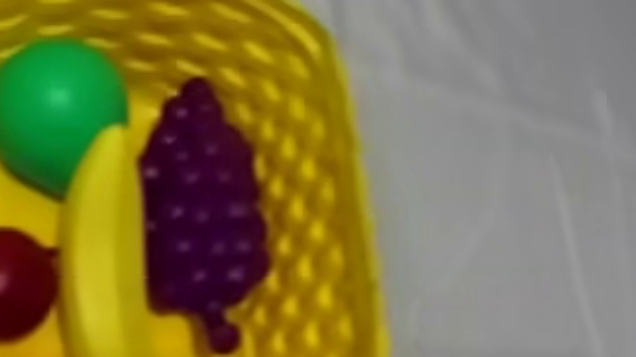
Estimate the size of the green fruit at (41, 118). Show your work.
Real size: about 6.3 cm
Edge pixels: (4, 163), (97, 52)
Size in pixels = sqrt((97 - 4)^2 + (163 - 52)^2) = 145 px
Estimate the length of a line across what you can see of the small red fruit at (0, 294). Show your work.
Real size: about 4.5 cm
Edge pixels: (0, 228), (0, 340)
Size in pixels = 340 - 228 = 112 px
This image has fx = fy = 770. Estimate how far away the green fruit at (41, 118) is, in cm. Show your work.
Depth = focal length * real size / size in pixels = 770 * 6.3 / 145 = 33.5 cm
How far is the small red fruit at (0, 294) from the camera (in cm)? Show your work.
Depth = focal length * real size / size in pixels = 770 * 4.5 / 112 = 30.9 cm
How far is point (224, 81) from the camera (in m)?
0.354
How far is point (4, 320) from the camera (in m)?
0.297
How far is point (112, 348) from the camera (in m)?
0.303
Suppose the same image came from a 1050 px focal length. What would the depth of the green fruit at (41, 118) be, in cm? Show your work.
Depth = focal length * real size / size in pixels = 1050 * 6.3 / 145 = 45.6 cm
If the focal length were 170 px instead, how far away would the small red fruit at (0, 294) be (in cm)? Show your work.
Depth = focal length * real size / size in pixels = 170 * 4.5 / 112 = 6.8 cm
